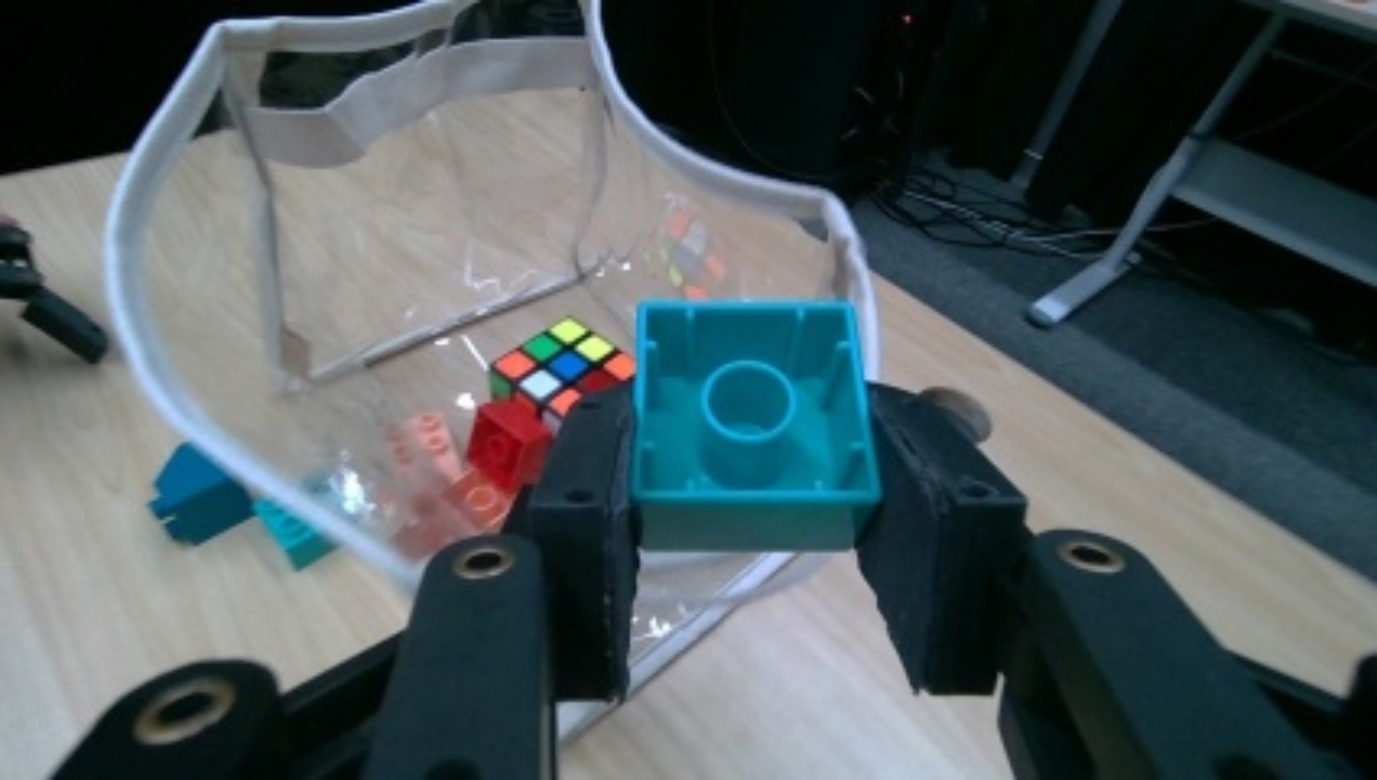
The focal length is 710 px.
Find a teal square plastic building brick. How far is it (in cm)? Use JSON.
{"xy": [751, 446], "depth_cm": 8.9}
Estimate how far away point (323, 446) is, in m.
0.362
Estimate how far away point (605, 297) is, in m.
0.471
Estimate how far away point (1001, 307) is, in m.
1.674
